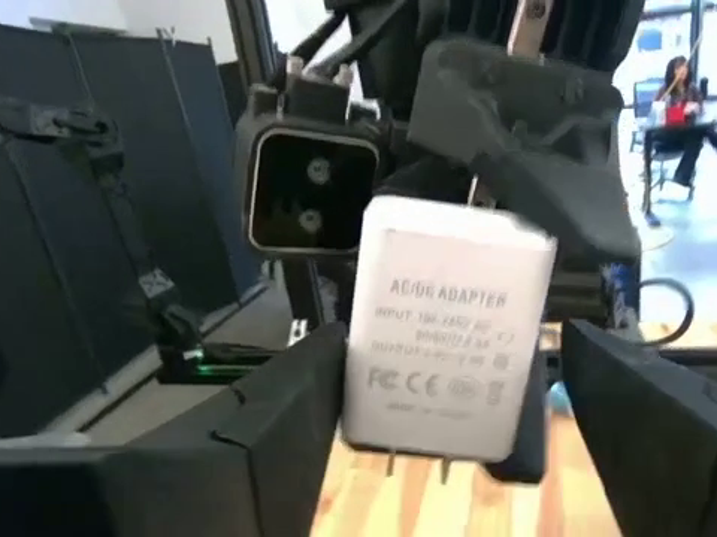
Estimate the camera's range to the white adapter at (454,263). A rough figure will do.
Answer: about 0.10 m
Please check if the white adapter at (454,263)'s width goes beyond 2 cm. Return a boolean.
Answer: true
